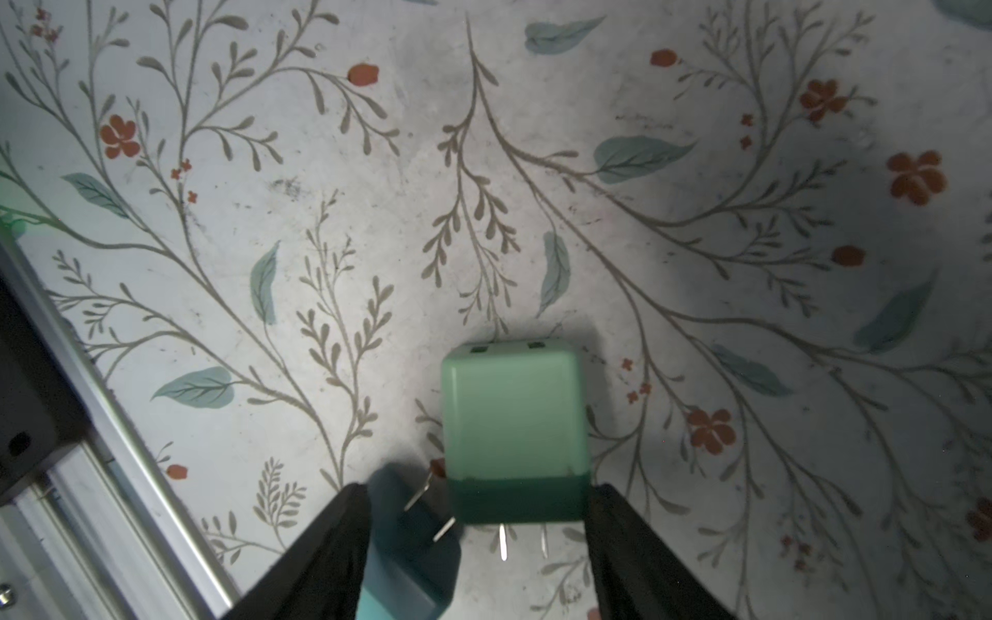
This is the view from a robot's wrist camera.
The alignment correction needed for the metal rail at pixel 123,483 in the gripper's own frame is 14.1 cm left and 3.1 cm down.
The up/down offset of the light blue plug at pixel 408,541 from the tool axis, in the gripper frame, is 1.9 cm down.
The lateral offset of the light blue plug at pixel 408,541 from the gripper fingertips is 2.3 cm left.
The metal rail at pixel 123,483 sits 14.8 cm from the gripper's fingertips.
